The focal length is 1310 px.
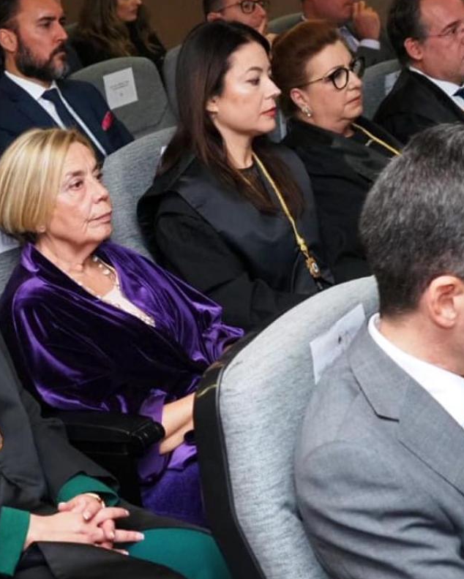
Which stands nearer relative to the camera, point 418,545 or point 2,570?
point 418,545

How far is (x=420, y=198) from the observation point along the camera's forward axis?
1497mm

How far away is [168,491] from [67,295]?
0.44 m

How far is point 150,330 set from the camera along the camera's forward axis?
8.85 ft

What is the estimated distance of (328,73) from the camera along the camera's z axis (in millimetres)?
3655

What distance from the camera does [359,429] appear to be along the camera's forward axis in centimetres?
144

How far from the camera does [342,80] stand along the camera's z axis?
12.0 feet

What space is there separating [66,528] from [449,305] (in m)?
0.89

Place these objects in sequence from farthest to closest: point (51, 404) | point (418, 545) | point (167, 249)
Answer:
point (167, 249) → point (51, 404) → point (418, 545)

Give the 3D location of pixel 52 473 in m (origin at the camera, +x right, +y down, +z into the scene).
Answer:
(-0.31, 0.32, 2.31)

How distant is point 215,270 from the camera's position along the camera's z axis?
9.95ft

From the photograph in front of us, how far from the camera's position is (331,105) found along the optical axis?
3.68m

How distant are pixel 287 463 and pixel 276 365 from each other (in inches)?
4.5

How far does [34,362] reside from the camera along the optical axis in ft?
8.53

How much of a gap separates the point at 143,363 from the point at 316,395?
1.22 metres

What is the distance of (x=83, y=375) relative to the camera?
263cm

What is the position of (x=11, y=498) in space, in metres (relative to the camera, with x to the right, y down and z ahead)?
(-0.37, 0.35, 2.23)

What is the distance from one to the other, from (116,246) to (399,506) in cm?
162

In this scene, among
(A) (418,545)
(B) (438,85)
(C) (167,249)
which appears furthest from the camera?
(B) (438,85)

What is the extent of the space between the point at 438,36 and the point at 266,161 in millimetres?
1141

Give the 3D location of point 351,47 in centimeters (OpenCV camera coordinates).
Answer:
(54, -110, 589)

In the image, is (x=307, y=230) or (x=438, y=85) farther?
(x=438, y=85)

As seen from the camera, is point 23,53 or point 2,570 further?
point 23,53
